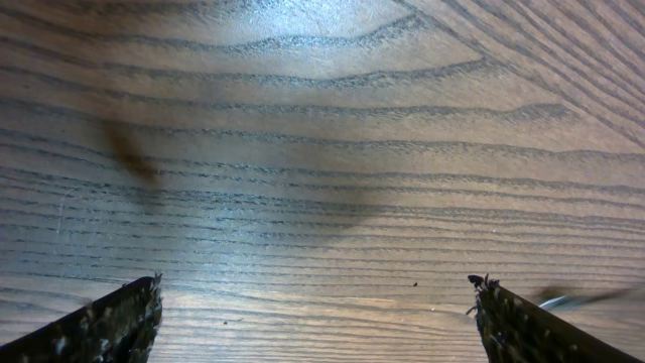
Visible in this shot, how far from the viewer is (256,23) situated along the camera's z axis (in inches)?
3.52

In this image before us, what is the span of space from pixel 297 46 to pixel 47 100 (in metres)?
0.068

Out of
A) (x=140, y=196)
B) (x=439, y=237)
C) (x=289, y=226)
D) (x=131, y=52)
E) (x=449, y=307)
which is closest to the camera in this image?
(x=131, y=52)

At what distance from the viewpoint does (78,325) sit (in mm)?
65

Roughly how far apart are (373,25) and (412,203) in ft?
0.244

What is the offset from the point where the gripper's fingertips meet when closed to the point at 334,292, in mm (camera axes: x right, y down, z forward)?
(6, 19, 62)

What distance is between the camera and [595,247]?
0.209 meters

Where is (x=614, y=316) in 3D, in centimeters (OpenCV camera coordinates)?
(25.1, 11.5, 28.0)

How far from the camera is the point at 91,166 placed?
0.096m

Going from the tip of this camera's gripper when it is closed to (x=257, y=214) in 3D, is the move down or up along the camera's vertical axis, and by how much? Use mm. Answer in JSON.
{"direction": "up", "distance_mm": 22}

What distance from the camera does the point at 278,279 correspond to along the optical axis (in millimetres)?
142

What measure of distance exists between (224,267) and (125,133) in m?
0.063

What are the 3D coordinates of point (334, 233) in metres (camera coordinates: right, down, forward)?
(0.004, 0.021, 0.137)

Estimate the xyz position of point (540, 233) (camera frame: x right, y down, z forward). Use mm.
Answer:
(122, 28, 182)

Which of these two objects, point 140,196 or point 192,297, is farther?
point 192,297

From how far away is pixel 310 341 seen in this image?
0.172 metres

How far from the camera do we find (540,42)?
11.9 cm

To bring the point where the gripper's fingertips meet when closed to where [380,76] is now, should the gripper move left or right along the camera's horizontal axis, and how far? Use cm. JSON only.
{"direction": "right", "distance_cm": 2.0}

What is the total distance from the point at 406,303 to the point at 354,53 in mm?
136

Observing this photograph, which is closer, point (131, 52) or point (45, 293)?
point (131, 52)

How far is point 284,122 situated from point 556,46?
0.349ft

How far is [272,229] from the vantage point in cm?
12.7

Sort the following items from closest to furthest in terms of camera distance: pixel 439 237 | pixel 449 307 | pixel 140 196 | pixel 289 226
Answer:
pixel 140 196 → pixel 289 226 → pixel 439 237 → pixel 449 307

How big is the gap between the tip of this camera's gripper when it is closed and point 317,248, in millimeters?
44

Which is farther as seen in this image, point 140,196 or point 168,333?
point 168,333

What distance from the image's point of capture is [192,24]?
8.5 centimetres
